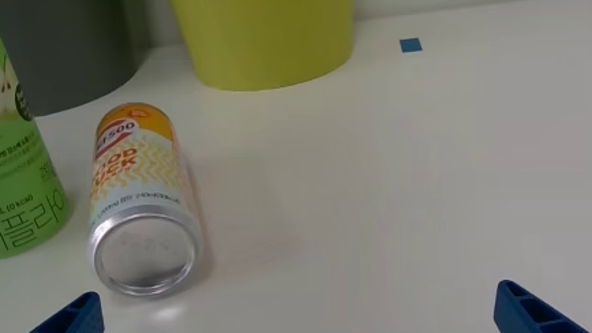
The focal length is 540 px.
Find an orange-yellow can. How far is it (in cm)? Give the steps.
Pixel: (143, 217)
Edges: (92, 199), (193, 199)
Size in pixels = 193 - 92 = 101 px
Actual size ≈ 4.8 cm
Depth = focal length · actual size / size in pixels = 540 · 4.8 / 101 = 25.7 cm
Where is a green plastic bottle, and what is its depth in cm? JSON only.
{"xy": [18, 195], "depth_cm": 29.4}
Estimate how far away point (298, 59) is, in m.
0.465
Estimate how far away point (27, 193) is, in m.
0.298
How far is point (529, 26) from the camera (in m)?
0.520
